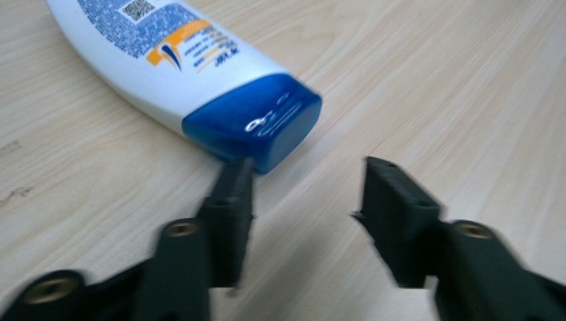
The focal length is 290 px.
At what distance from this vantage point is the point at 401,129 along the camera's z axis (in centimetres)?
16.3

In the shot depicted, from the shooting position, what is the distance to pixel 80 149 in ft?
0.456

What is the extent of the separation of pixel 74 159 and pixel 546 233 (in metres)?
0.230

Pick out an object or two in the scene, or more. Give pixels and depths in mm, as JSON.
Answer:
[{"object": "bottle", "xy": [187, 60], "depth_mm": 127}]

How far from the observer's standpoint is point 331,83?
17.6cm

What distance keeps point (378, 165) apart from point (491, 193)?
9.9 cm

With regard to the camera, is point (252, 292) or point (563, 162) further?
point (563, 162)

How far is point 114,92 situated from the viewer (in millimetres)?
158

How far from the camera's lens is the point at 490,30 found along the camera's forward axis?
0.221 m

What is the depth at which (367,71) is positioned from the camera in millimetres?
184

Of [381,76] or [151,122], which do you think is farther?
[381,76]

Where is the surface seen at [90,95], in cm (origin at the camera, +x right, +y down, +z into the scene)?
(-10.4, -3.5, 15.6)

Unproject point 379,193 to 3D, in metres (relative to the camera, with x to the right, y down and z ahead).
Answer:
(0.028, 0.010, 0.084)

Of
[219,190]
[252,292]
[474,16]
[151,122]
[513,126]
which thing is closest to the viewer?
[219,190]

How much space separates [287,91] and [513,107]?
6.04 inches

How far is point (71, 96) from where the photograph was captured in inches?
6.08

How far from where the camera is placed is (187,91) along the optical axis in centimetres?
12.4

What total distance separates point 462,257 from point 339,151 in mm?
98
